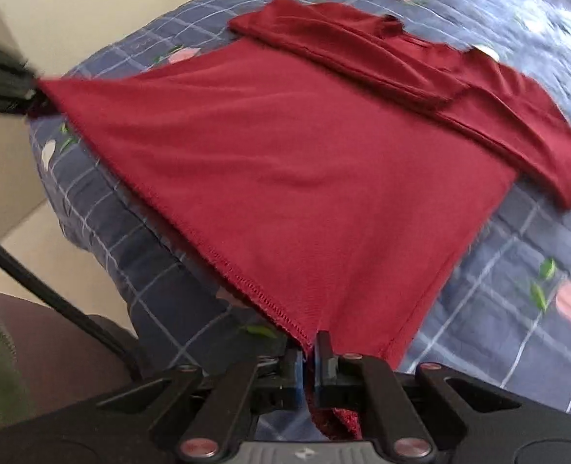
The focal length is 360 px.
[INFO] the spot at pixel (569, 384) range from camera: 0.21 m
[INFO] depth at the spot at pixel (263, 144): 0.30 m
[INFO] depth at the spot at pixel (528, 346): 0.23 m
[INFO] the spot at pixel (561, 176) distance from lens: 0.29 m
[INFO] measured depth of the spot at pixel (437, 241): 0.27 m
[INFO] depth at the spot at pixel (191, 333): 0.26 m
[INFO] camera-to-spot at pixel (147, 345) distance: 0.26 m
